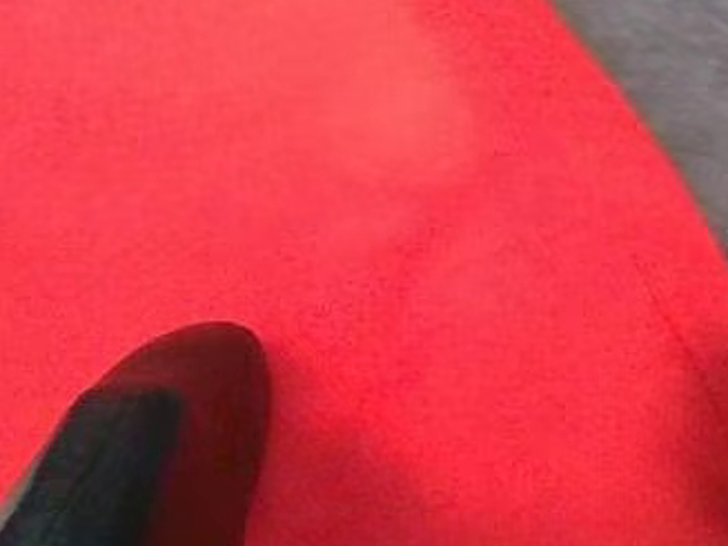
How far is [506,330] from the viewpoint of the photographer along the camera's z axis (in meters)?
0.113

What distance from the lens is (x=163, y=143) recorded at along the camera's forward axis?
0.129 meters

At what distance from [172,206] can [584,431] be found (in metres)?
0.063

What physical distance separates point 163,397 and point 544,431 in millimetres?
52

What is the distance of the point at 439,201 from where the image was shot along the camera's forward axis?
4.72 inches

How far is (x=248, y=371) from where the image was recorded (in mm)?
92

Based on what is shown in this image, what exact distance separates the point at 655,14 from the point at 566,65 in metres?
0.018

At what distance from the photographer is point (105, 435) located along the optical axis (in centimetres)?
6.9

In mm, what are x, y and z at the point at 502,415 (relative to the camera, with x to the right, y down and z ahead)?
(17, 18, 109)

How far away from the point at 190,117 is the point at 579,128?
2.15 inches

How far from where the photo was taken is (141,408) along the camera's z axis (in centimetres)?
7.2

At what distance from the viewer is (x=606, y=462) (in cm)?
10.6

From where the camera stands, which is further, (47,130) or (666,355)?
(47,130)

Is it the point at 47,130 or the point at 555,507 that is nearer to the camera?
the point at 555,507

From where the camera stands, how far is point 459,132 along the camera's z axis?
0.404 ft

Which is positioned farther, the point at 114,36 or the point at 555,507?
the point at 114,36

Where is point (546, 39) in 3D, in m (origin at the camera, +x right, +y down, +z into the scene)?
(0.027, -0.034, 0.131)

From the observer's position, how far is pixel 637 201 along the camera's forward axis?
0.118 m

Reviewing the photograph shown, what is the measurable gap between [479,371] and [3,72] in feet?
0.270

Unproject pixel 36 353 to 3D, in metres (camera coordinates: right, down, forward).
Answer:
(-0.045, 0.011, 0.126)
